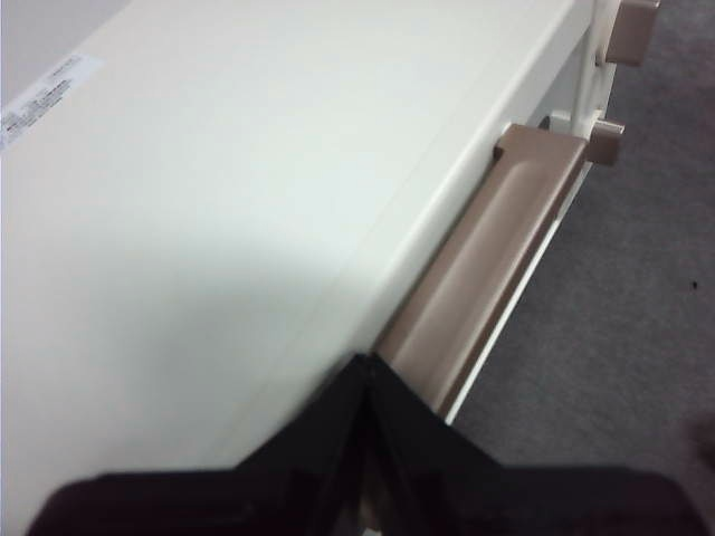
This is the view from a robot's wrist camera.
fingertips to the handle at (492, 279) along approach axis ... 2.3 cm
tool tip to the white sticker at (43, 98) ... 19.9 cm
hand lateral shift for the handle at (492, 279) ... right: 3.3 cm
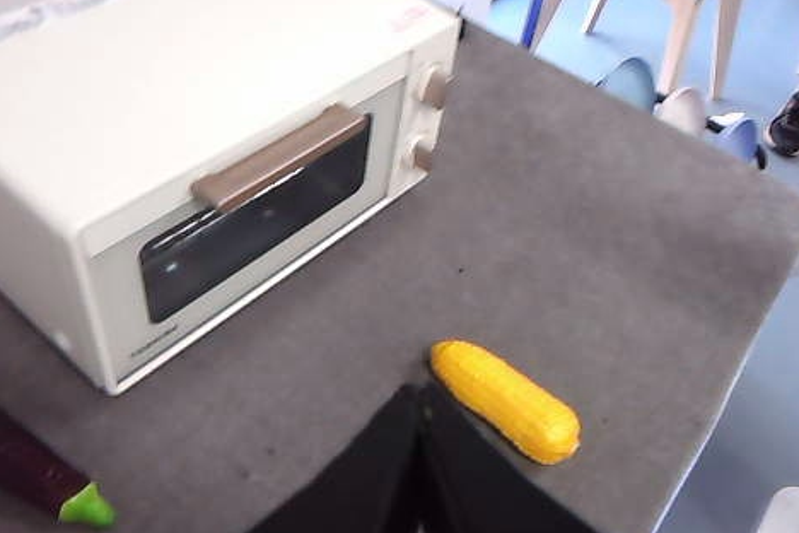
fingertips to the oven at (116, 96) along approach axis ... 39.3 cm
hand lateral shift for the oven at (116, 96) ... left: 19.2 cm
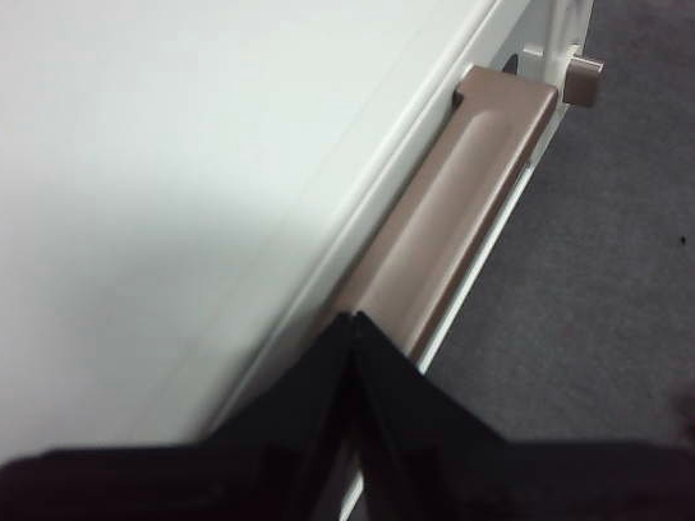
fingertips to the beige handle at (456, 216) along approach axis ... 2.5 cm
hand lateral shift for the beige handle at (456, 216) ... right: 2.5 cm
